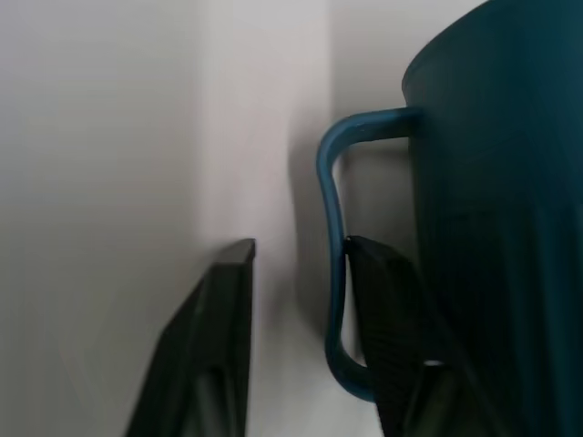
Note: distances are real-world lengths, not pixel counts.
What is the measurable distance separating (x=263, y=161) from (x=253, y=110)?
1.8cm

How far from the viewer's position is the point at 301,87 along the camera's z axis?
0.407 feet

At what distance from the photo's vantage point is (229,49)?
0.389ft

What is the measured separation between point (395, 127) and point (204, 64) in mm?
64

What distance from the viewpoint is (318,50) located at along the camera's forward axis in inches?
5.04

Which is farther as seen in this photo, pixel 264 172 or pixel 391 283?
pixel 264 172

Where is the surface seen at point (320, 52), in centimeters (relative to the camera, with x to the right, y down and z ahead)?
(1.2, -5.9, 12.8)

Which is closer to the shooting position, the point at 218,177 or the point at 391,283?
the point at 391,283

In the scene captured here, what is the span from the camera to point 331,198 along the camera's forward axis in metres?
0.093

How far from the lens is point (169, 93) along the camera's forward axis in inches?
4.39

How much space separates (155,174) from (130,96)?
0.99 inches

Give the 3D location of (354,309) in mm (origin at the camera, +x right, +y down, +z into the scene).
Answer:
(20, 28, 109)

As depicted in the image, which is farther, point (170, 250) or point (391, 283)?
point (170, 250)

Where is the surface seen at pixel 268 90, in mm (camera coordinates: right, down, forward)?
(-6, -43, 120)

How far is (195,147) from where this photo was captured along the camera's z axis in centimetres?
11.1

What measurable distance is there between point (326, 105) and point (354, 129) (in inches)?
1.34

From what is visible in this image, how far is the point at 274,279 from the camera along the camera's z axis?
0.109m

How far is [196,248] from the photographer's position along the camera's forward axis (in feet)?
0.347

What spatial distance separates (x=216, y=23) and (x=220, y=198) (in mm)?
59

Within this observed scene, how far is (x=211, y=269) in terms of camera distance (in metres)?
0.076

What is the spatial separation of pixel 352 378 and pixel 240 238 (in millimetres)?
49
